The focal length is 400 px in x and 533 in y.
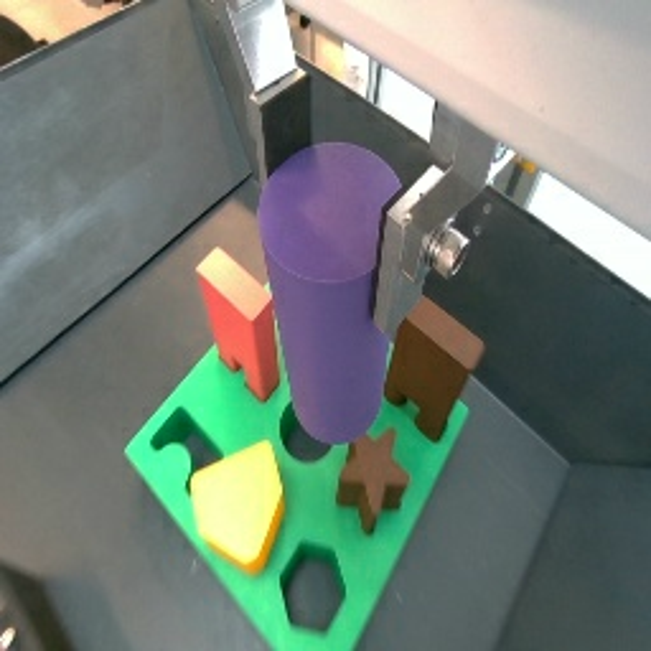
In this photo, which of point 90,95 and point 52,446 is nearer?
point 52,446

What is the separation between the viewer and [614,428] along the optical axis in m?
0.366

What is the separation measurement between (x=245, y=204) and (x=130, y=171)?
15.0cm

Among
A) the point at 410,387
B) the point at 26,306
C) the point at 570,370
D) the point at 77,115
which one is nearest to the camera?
the point at 410,387

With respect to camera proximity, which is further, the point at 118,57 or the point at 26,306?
the point at 118,57

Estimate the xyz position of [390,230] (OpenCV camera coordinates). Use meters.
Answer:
(0.020, -0.020, 0.111)

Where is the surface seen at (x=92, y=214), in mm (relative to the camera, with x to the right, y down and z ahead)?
(-275, -101, 480)

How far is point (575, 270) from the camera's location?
0.338 meters

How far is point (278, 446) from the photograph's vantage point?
36.2 cm

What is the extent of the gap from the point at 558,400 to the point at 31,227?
1.924 feet

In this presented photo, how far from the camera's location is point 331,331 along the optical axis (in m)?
0.143

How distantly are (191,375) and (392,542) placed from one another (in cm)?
22.0

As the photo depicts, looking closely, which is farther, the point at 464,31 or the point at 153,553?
the point at 153,553

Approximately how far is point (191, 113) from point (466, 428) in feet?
1.536

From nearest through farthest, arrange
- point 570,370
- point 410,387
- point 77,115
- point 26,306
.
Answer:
1. point 410,387
2. point 570,370
3. point 26,306
4. point 77,115

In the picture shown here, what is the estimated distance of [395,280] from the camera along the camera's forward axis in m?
0.120

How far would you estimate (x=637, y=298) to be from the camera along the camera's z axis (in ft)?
1.028

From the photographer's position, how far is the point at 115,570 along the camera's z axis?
36.0 cm

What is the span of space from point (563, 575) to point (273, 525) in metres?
0.258

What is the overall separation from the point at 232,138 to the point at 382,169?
487mm

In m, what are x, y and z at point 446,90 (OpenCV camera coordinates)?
(0.024, -0.033, 0.073)

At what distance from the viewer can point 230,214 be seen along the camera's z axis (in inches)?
21.97

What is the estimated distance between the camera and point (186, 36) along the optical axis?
54.5 cm
